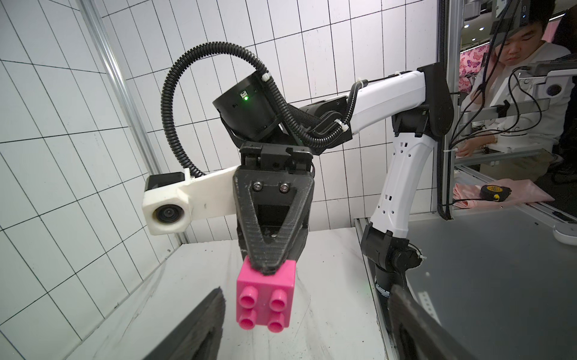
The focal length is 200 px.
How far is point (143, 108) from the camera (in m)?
0.69
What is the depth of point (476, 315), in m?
0.37
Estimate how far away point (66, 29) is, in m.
0.55
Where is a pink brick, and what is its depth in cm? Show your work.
Location: (263, 293)
Opposite edges: (236, 292), (292, 297)
Size in pixels = √((292 − 236)² + (297 − 292)²) = 56 px
Actual size ≈ 3.1 cm
Depth = focal length × actual size ÷ size in pixels = 200 × 3.1 ÷ 56 = 11.1 cm
